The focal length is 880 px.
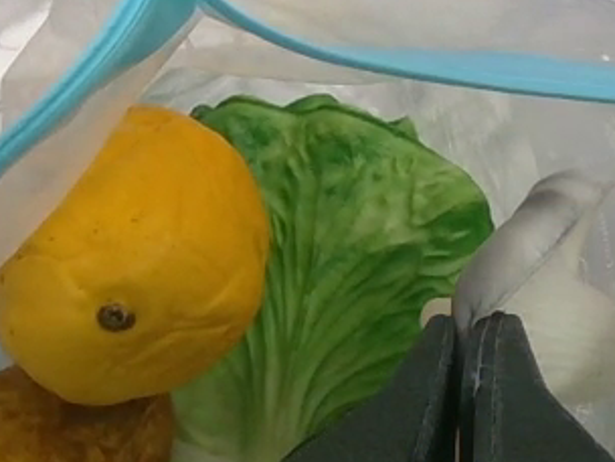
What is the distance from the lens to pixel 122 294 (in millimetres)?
177

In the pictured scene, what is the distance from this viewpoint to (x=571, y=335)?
0.15m

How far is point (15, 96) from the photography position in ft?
1.01

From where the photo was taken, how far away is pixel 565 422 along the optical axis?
9.2 centimetres

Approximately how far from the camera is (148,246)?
17.7 centimetres

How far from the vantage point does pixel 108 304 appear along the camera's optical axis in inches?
6.99

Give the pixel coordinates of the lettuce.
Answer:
(344, 234)

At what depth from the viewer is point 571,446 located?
8.4 cm

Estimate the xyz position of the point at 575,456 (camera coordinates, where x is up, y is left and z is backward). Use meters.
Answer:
(-0.022, -0.026, -0.082)

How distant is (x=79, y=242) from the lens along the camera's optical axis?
17.9 centimetres
